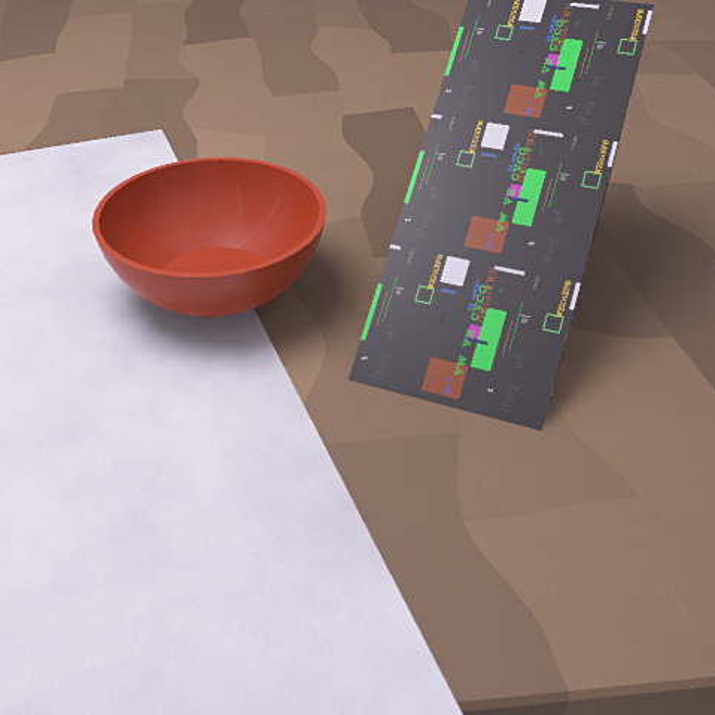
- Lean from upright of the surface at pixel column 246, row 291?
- 20 deg
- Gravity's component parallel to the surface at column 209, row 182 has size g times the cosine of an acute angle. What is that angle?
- 19 deg
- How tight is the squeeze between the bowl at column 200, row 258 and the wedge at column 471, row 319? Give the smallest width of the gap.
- 0.031 meters
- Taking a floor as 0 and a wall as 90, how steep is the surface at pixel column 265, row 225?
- 51 deg
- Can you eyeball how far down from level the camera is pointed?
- 40 deg
